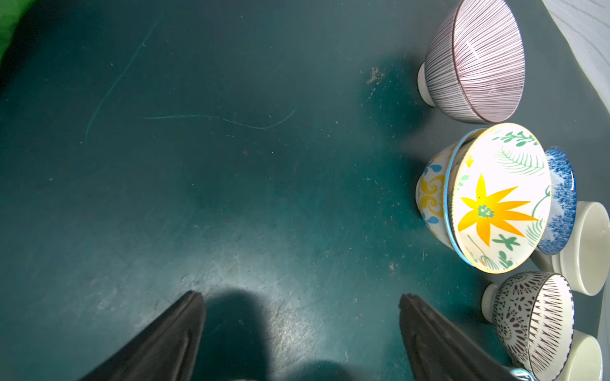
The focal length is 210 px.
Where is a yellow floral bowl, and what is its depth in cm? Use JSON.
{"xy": [498, 191], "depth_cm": 21.6}
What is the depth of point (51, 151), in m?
0.121
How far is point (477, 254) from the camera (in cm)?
19.0
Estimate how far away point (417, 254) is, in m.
0.231
